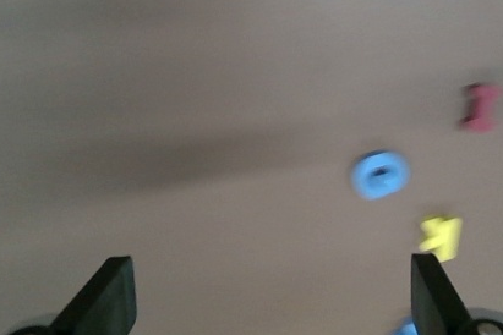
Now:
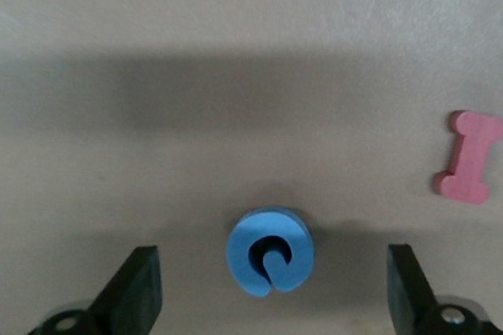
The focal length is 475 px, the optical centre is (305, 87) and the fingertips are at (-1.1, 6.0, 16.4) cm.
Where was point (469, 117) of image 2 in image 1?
[480, 88]
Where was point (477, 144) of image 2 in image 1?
[486, 101]
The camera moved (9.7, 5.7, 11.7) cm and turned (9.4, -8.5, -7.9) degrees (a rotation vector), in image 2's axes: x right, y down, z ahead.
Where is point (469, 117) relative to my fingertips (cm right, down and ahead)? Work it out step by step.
In image 1: (480, 88)
Lens distortion: small
Without the rotation = (480, 88) rotated by (-9.4, 8.5, 7.9) degrees = (562, 201)
Parallax in x = 562 - 469 = 93 px
Pixels from centre = 562 - 305 = 257 px
Depth = (focal length * move right - pixels from centre * move ahead) / parallax = (475 * 9.7 - 257 * 11.7) / 93 = (4607.5 - 3006.9) / 93 = 1600.6 / 93 = 17.2 cm
Right of the camera = (x - centre x) * depth / focal length = (469 - 305) * 17.2 / 475 = 5.9 cm
Down from the camera = (y - centre y) * depth / focal length = (117 - 87) * 17.2 / 475 = 1.1 cm
From the fingertips = (right, down, depth) - fingertips = (5.9, 1.1, 17.2) - (-1.1, 6.0, 16.4) = (7.0, -4.9, 0.8) cm
Between the fingers? no
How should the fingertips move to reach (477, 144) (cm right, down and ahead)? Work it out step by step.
In image 1: (486, 101)
Lens distortion: small
Without the rotation = (486, 101) rotated by (-9.4, 8.5, 7.9) degrees = (568, 217)
Parallax in x = 568 - 477 = 91 px
Pixels from centre = 568 - 305 = 263 px
Depth = (focal length * move right - pixels from centre * move ahead) / parallax = (475 * 9.7 - 263 * 11.7) / 91 = (4607.5 - 3077.1) / 91 = 1530.4 / 91 = 16.8 cm
Right of the camera = (x - centre x) * depth / focal length = (477 - 305) * 16.8 / 475 = 6.1 cm
Down from the camera = (y - centre y) * depth / focal length = (144 - 87) * 16.8 / 475 = 2.0 cm
From the fingertips = (right, down, depth) - fingertips = (6.1, 2.0, 16.8) - (-1.1, 6.0, 16.4) = (7.2, -4.0, 0.4) cm
Between the fingers? no
